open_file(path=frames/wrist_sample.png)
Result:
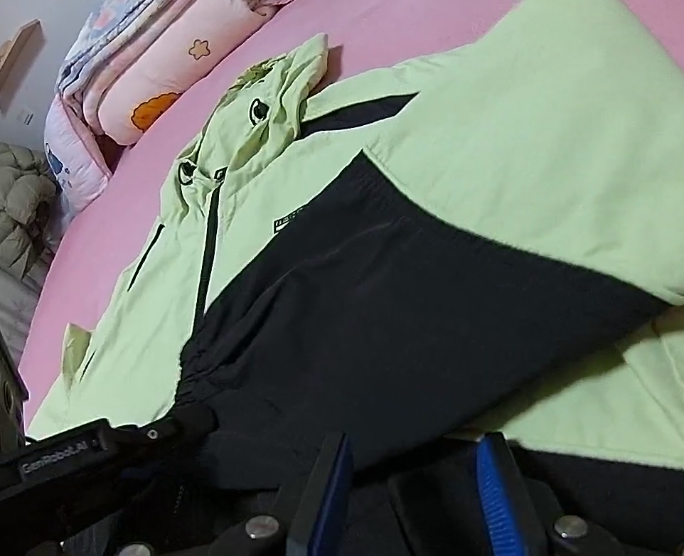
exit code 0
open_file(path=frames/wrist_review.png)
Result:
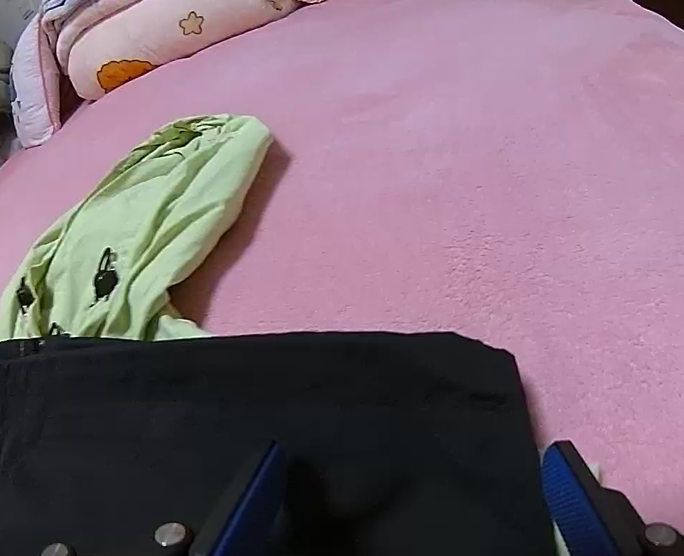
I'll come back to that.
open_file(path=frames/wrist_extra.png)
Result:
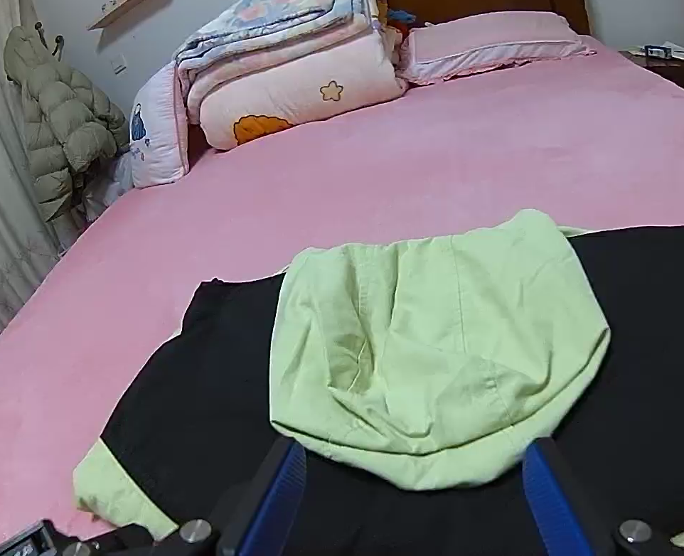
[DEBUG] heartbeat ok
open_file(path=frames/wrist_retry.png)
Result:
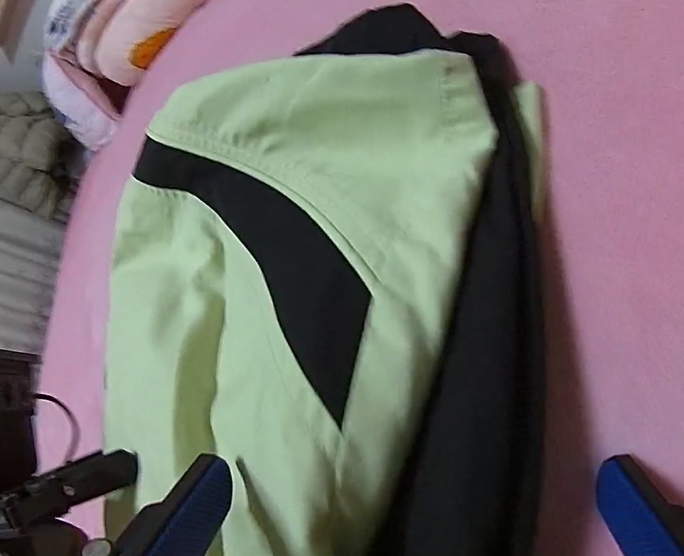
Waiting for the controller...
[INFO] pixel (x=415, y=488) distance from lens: 10 cm
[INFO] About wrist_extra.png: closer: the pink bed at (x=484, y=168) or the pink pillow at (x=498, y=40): The pink bed
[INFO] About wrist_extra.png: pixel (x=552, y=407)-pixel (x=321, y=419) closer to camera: Pixel (x=552, y=407)
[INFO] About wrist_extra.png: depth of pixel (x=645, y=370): 22 cm
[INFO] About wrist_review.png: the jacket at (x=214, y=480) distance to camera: 16 cm
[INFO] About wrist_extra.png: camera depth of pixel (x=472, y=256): 35 cm
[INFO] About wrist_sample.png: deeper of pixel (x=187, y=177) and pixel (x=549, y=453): Pixel (x=187, y=177)
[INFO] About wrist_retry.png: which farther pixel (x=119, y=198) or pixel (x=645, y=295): Pixel (x=119, y=198)
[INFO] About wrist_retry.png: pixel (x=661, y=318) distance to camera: 8 cm
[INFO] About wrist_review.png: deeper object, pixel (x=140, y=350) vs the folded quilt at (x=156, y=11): The folded quilt at (x=156, y=11)
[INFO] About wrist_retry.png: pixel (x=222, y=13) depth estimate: 68 cm
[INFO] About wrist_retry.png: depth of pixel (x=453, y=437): 10 cm
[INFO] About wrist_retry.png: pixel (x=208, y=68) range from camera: 53 cm
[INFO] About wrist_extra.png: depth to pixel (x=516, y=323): 28 cm
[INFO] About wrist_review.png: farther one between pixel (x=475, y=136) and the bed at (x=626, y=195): Pixel (x=475, y=136)
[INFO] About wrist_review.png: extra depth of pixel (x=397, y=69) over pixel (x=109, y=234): 13 cm
